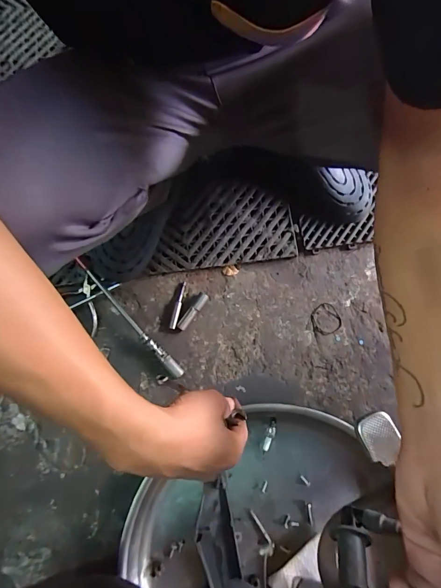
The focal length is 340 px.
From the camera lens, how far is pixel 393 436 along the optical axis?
14.22 inches

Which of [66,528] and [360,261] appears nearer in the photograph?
[66,528]

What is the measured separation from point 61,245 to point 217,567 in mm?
567

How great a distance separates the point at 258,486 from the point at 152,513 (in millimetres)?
181

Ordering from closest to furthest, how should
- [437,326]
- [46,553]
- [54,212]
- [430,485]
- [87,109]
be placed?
1. [430,485]
2. [437,326]
3. [54,212]
4. [87,109]
5. [46,553]

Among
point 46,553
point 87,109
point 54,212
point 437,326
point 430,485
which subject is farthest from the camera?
point 46,553

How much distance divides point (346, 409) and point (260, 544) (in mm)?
267

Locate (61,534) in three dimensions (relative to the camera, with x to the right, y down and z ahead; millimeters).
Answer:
(-262, 397, 565)

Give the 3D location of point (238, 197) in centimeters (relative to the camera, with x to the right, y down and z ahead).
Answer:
(3.5, -18.9, 67.3)

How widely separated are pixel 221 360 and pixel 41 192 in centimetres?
43.4

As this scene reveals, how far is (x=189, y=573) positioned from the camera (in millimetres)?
551

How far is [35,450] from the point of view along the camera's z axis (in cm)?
59.4

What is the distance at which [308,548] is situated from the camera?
1.812 feet

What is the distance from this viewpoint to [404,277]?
0.268 meters

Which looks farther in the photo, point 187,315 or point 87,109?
point 187,315

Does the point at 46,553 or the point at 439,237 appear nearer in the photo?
the point at 439,237

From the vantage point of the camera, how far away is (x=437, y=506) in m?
0.197

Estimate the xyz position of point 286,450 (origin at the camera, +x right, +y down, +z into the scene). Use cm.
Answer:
(11.5, 27.3, 59.6)

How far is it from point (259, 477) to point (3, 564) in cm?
43.6

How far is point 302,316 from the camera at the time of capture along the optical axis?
2.131 feet

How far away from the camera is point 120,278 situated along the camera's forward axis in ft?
2.052

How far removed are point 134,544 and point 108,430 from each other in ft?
1.444

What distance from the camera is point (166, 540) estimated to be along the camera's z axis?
1.849 ft
